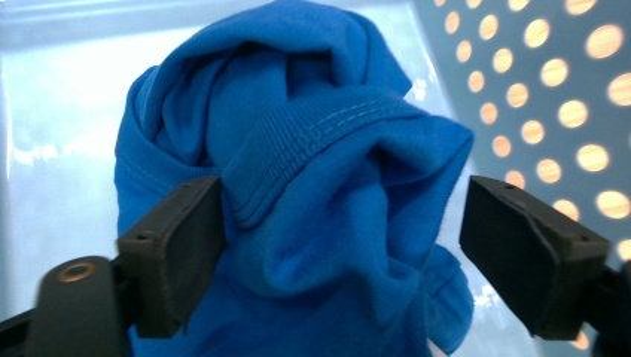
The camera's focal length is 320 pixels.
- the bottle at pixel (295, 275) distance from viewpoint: Not in frame
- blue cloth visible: Yes
